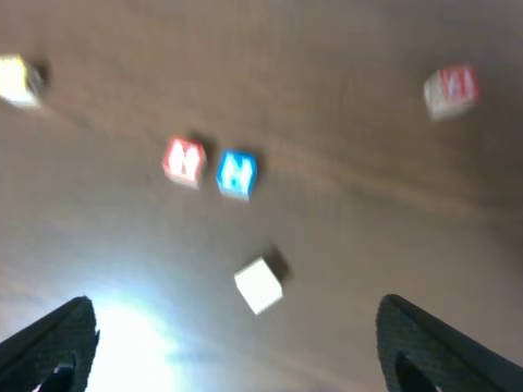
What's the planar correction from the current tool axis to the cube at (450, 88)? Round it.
Right: 20 cm; up: 3 cm
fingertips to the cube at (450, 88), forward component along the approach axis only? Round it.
Approximately 26 cm
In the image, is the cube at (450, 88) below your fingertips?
No
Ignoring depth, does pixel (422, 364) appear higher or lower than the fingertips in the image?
Lower
